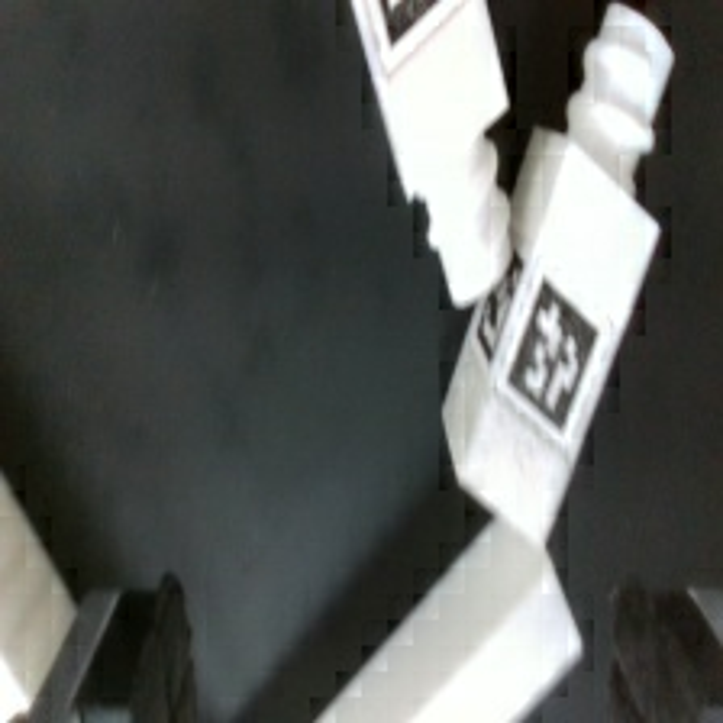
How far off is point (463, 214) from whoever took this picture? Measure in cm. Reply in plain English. From the viewpoint of this photo, point (463, 214) is 13.8 centimeters away.
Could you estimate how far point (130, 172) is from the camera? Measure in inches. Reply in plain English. The estimated depth of point (130, 172) from the camera is 6.4 inches.
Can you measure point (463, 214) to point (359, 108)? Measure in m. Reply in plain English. The Euclidean distance from point (463, 214) to point (359, 108) measures 0.043 meters.
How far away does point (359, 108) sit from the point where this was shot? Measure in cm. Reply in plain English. In this image, the depth of point (359, 108) is roughly 16.2 centimeters.
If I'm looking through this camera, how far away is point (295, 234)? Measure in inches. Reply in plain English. In this image, the depth of point (295, 234) is roughly 6.6 inches.
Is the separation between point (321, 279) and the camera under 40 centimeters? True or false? true
